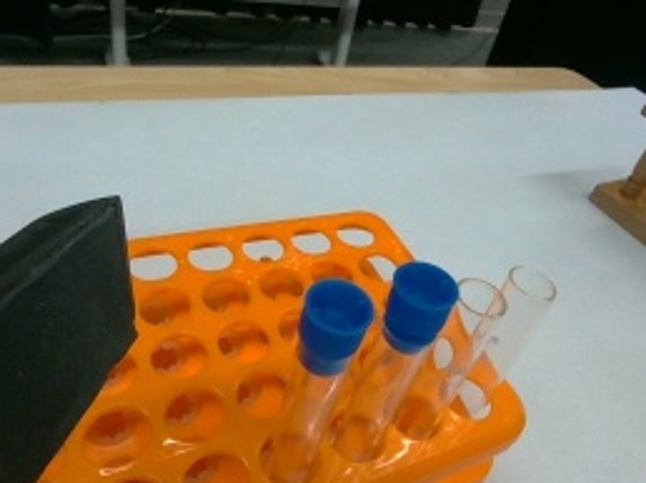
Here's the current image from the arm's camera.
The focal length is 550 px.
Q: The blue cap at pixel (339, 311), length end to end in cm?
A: 2.2 cm
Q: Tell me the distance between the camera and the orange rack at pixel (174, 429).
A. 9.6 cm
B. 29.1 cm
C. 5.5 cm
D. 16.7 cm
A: D. 16.7 cm
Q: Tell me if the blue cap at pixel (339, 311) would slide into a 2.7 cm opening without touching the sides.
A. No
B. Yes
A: B. Yes
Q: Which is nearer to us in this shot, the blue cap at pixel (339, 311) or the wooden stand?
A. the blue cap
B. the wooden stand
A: A. the blue cap
